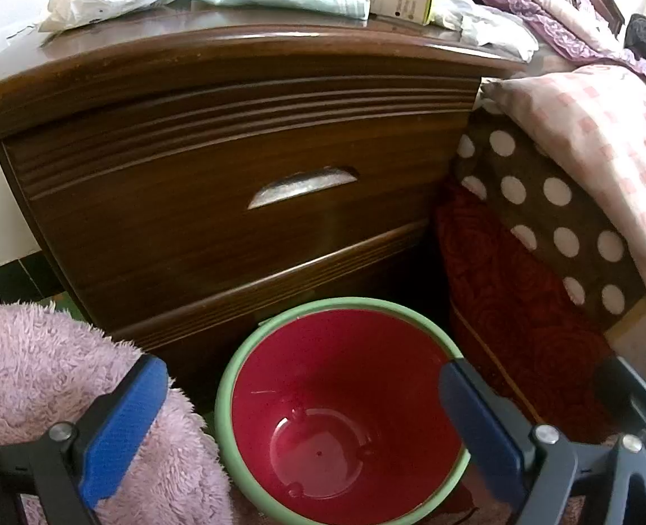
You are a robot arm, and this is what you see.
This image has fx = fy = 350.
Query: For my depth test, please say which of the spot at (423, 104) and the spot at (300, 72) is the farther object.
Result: The spot at (423, 104).
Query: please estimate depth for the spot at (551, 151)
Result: About 27.5 cm.
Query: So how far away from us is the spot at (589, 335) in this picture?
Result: About 27.8 cm.
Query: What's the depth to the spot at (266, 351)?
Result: About 35.4 cm.
